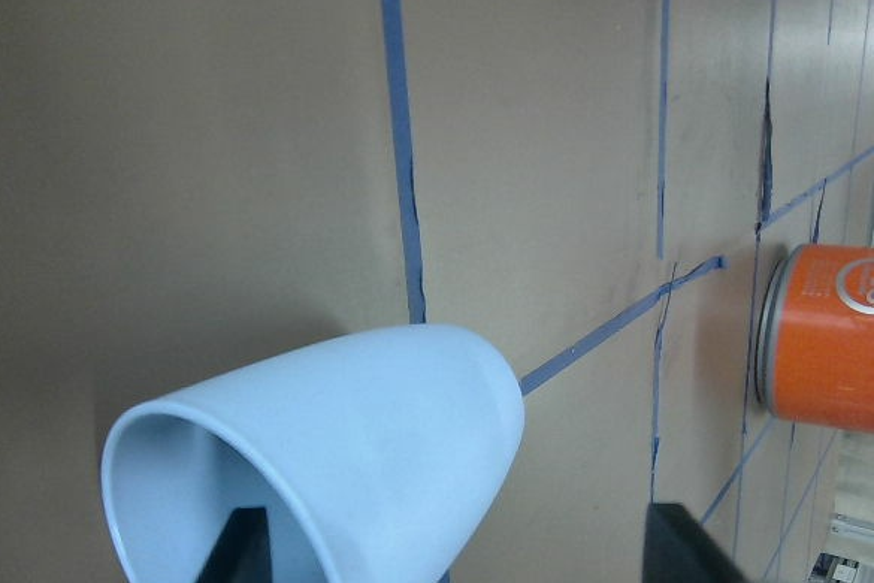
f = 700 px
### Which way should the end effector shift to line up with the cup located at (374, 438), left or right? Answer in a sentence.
Horizontally, the cup located at (374, 438) is offset from the gripper to the left.

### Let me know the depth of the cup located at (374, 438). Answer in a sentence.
From where the picture was taken, the cup located at (374, 438) is about 152 millimetres away.

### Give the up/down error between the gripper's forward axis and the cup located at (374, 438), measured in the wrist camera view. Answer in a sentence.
The tool-frame vertical offset from the gripper line to the cup located at (374, 438) comes out to 21 millimetres up.

